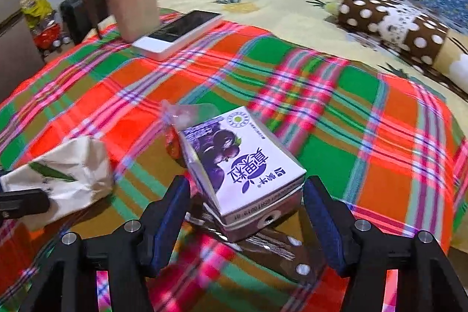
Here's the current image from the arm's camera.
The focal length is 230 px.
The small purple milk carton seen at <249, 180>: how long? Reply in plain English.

around 7.8 centimetres

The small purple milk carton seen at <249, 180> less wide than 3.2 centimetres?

no

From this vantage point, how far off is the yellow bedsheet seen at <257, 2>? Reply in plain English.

I'd say 65.6 centimetres.

